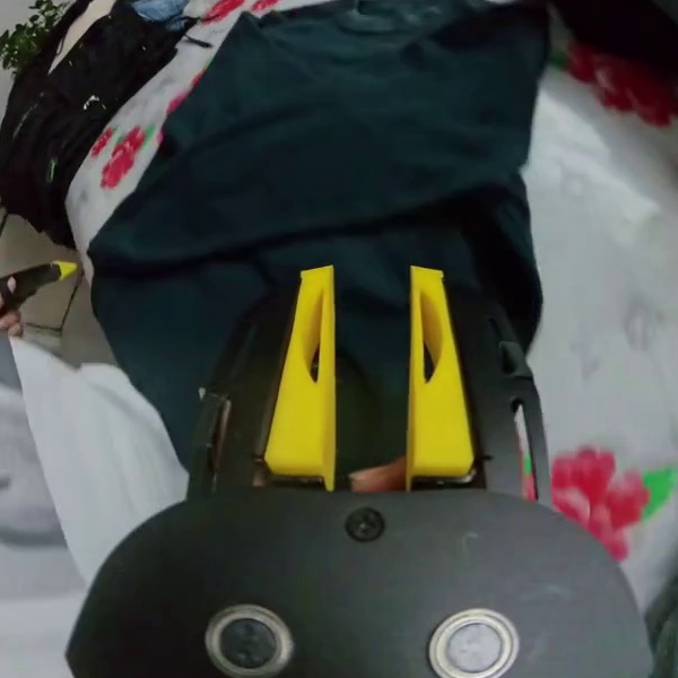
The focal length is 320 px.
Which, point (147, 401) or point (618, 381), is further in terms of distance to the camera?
point (147, 401)

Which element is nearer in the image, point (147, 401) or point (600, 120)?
point (600, 120)

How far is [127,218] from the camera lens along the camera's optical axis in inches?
13.52

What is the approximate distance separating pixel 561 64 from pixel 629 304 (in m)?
0.240

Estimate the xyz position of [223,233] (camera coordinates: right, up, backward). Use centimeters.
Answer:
(-11.2, 9.7, -28.0)

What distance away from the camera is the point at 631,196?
0.164 meters

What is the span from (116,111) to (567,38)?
31.96 inches

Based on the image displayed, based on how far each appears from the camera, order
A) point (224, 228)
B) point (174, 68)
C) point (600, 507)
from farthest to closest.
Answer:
point (174, 68), point (224, 228), point (600, 507)

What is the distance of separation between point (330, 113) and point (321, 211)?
0.106 meters

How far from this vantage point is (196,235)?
29.3cm

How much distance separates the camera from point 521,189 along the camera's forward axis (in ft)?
0.584

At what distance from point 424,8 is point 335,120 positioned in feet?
0.698

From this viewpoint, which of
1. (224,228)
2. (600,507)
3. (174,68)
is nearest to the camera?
(600,507)

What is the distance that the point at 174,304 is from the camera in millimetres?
301

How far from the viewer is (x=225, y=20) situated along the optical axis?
384 mm

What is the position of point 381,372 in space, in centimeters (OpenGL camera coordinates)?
(3.0, -2.4, -22.5)

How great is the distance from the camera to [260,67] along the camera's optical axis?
29.4cm

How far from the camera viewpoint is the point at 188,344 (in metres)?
0.292

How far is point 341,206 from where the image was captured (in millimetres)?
237

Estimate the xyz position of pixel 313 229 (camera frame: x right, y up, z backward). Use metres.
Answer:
(-0.021, 0.088, -0.247)

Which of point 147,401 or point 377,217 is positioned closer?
point 377,217

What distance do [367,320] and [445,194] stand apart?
10.7 cm

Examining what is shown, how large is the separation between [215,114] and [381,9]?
25.2cm
